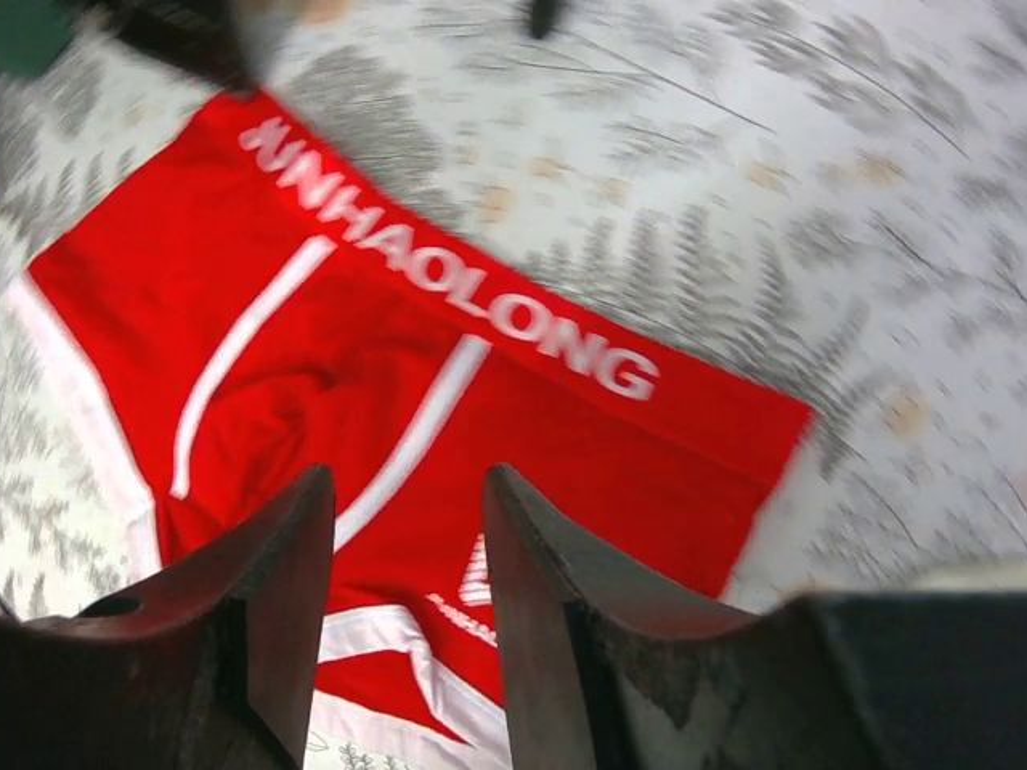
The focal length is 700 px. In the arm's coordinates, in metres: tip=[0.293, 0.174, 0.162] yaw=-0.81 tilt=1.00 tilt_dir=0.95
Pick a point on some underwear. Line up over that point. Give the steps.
Underwear: at (275, 329)
Going straight down, the gripper lands at: (511, 469)
Gap right in the picture ≈ -0.111 m
Gap up in the picture ≈ 0.065 m
Picture right, in the arm's axes = (cos(yaw), sin(yaw)) = (cos(-0.81), sin(-0.81)) = (0.689, -0.724)
Picture up, in the arm's axes = (-sin(yaw), cos(yaw)) = (0.724, 0.689)
Move = gap right × picture right + gap up × picture up = -0.111 × (0.689, -0.724) + 0.065 × (0.724, 0.689) = (-0.029, 0.125) m
Goal = tip + move = (0.293, 0.174) + (-0.029, 0.125) = (0.264, 0.299) m
Distance to move = √((-0.029)² + 0.125²) = 0.128 m
Lined up to begin with (within 0.02 m)? 0.128 ≥ 0.02, so no
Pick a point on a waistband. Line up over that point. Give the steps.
Waistband: at (732, 421)
Going straight down, the gripper lands at: (511, 469)
Gap right in the picture ≈ 0.089 m
Gap up in the picture ≈ 0.019 m
Picture right, in the arm's axes = (cos(yaw), sin(yaw)) = (cos(-0.81), sin(-0.81)) = (0.689, -0.724)
Picture up, in the arm's axes = (-sin(yaw), cos(yaw)) = (0.724, 0.689)
Move = gap right × picture right + gap up × picture up = 0.089 × (0.689, -0.724) + 0.019 × (0.724, 0.689) = (0.075, -0.051) m
Goal = tip + move = (0.293, 0.174) + (0.075, -0.051) = (0.368, 0.123) m
Distance to move = √(0.075² + (-0.051)²) = 0.091 m
Lined up to begin with (within 0.02 m)? 0.091 ≥ 0.02, so no
